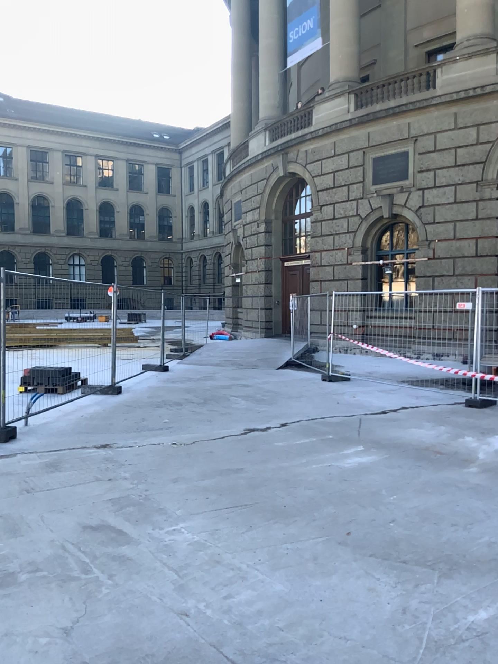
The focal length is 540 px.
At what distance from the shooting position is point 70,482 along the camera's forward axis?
466cm

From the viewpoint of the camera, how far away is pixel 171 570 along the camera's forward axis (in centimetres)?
317

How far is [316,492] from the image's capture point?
4.55m

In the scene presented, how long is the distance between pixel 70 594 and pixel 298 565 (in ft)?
4.28

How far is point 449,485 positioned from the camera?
15.5ft

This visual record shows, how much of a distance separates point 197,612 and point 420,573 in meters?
1.35

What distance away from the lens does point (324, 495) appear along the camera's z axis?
449 centimetres

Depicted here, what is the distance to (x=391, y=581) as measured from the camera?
3.11m

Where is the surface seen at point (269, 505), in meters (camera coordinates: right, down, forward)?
(0.17, 1.41, 4.24)

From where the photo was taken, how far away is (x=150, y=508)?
4.14m

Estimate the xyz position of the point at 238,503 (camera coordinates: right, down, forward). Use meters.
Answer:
(-0.07, 1.41, 4.28)

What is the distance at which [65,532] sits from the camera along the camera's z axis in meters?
3.68

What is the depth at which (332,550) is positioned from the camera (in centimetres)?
348

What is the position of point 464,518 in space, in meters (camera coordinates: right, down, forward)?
(1.59, 1.43, 4.00)
